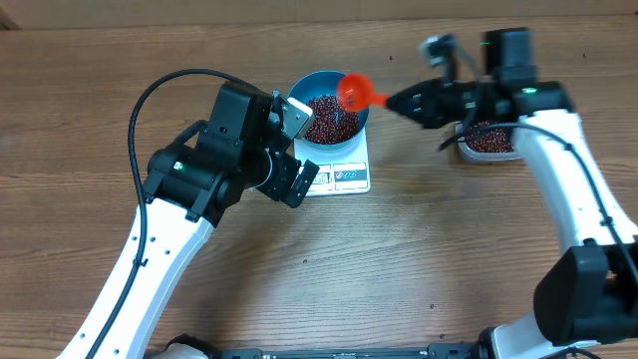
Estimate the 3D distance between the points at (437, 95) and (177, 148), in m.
0.381
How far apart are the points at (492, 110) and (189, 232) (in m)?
0.400
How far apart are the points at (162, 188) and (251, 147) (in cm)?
15.4
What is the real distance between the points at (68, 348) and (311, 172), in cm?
34.0
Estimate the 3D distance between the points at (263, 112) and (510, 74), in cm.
33.5
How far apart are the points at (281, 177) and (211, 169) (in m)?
0.173
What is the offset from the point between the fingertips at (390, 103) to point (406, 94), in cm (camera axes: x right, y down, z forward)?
2.0, -0.9, -3.1
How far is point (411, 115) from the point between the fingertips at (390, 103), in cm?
4.7
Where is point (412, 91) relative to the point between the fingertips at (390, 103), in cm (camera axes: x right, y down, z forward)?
2.7, -1.1, -4.4
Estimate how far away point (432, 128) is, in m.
0.672
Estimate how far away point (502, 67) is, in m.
0.608
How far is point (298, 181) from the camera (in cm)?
61.3
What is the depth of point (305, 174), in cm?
61.5
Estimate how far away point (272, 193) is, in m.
0.605
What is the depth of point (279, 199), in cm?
60.2
